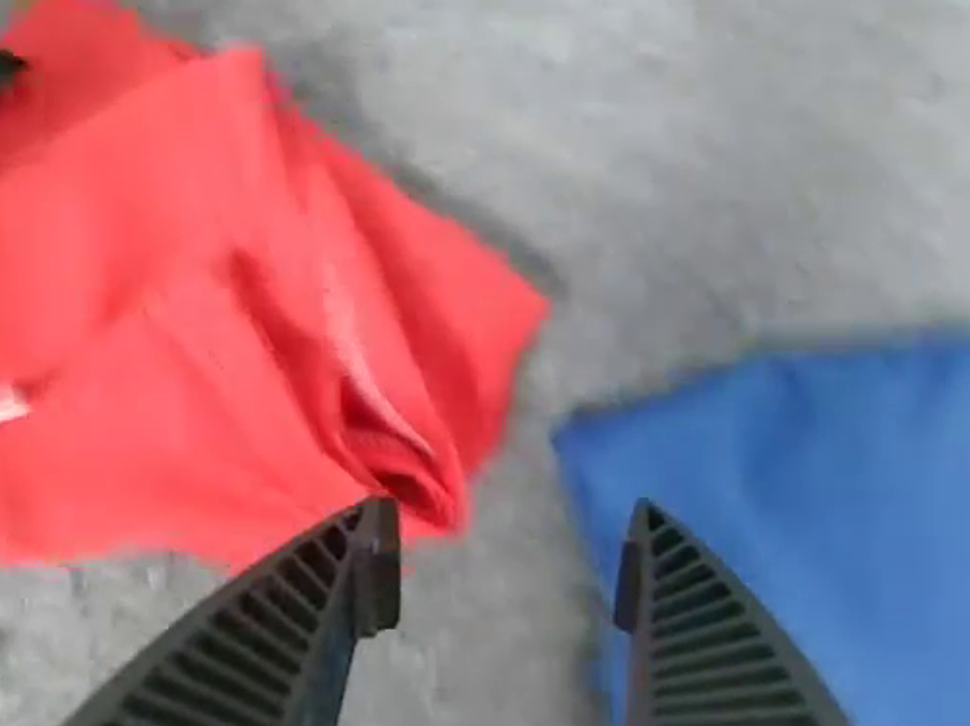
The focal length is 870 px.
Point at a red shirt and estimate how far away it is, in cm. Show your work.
Position in the image: (157, 343)
Edge pixels: (187, 47), (187, 552)
Size in pixels = 552 − 47 = 505 px
True size ≈ 14.0 cm
Depth = focal length × true size ÷ size in pixels = 870 × 14.0 ÷ 505 = 24.1 cm
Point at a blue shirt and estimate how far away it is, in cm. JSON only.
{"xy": [833, 515], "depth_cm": 25.9}
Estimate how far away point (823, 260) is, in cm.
28.4
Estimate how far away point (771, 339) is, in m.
0.281
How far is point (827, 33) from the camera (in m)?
0.282
